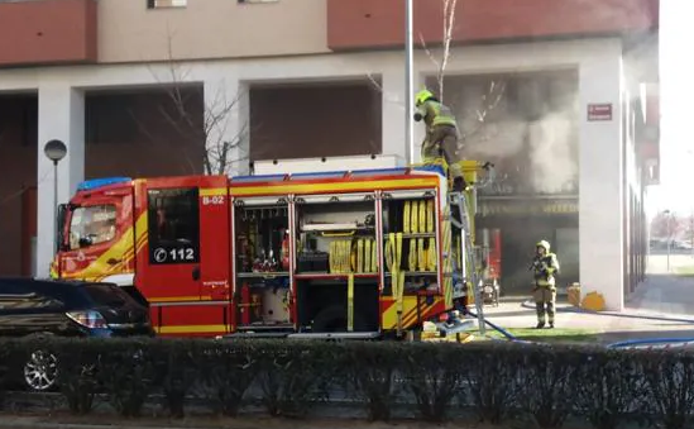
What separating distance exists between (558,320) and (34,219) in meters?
17.0

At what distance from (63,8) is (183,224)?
10623mm

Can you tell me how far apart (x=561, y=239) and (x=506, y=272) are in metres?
1.79

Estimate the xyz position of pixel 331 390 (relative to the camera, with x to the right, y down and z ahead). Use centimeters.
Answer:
(-13, 151, 722)

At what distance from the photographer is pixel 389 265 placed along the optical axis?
1124 cm

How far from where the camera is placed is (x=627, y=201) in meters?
23.0

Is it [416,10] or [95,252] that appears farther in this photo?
[416,10]

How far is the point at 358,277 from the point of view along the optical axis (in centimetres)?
1143

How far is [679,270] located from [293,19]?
115ft

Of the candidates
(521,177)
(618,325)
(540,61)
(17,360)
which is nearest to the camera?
(17,360)

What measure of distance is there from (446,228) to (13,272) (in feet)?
62.8

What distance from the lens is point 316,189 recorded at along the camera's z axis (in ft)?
38.2

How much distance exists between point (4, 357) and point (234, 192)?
463 cm

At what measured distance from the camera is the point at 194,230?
12.2 metres

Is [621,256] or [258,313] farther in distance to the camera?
[621,256]

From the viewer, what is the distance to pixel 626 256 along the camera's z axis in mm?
22065

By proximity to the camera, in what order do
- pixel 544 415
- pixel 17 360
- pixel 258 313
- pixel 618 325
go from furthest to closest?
1. pixel 618 325
2. pixel 258 313
3. pixel 17 360
4. pixel 544 415

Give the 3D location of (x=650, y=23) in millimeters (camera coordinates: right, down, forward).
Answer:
(6451, -4059, 17816)

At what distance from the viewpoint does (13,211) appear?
26311 millimetres

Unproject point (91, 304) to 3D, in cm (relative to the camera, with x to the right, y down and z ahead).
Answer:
(-299, 105, 992)

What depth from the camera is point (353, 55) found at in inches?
773

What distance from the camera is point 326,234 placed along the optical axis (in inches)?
461
